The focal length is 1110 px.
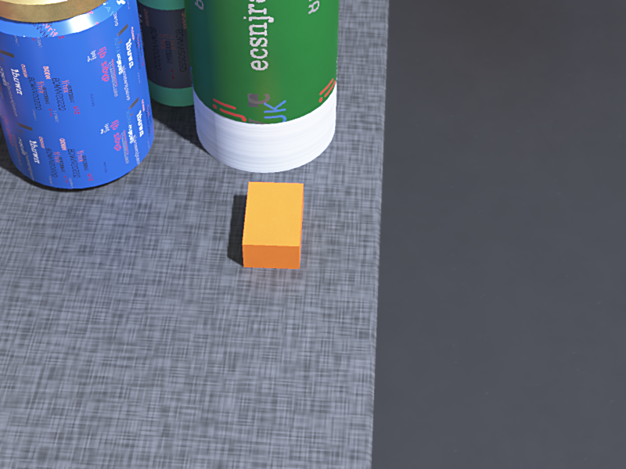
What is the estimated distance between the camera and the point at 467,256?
150.9 centimetres

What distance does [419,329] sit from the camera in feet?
4.680

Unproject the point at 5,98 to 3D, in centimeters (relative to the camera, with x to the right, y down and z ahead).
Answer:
(-17.1, -7.5, 61.5)

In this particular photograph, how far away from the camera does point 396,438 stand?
131.9 centimetres

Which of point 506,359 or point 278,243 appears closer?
point 278,243

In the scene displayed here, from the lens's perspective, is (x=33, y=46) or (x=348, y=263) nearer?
(x=33, y=46)

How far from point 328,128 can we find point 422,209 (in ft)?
2.953

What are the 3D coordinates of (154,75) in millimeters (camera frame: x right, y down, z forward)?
(-100, -100, 698)

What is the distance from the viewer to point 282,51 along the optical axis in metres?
0.604

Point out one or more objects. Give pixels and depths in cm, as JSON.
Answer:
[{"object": "block", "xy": [273, 225], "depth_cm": 61.8}]

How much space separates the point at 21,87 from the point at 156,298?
0.135 meters

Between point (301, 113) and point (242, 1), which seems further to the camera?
point (301, 113)

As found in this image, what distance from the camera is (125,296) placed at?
23.96 inches

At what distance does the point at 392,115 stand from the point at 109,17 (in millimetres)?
1140

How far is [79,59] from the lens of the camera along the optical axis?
0.586 metres

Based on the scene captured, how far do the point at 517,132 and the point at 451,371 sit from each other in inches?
17.97

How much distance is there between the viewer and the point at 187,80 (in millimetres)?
696

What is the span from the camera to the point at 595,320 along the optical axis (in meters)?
1.438
